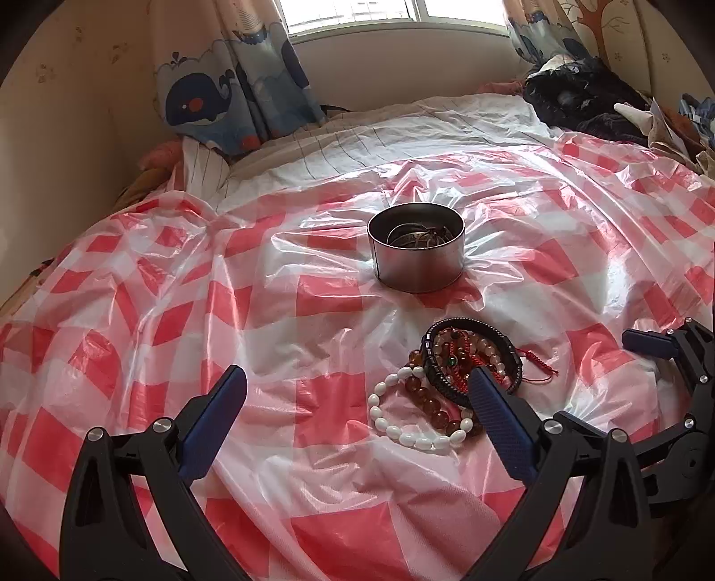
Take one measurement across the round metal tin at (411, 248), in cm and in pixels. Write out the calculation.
Physical size ~ 8.7 cm
Opposite edges: (371, 248), (464, 248)
Size in the image = 464 - 371 = 93 px
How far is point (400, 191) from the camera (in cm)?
38.9
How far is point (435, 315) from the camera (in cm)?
21.9
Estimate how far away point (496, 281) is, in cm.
22.8
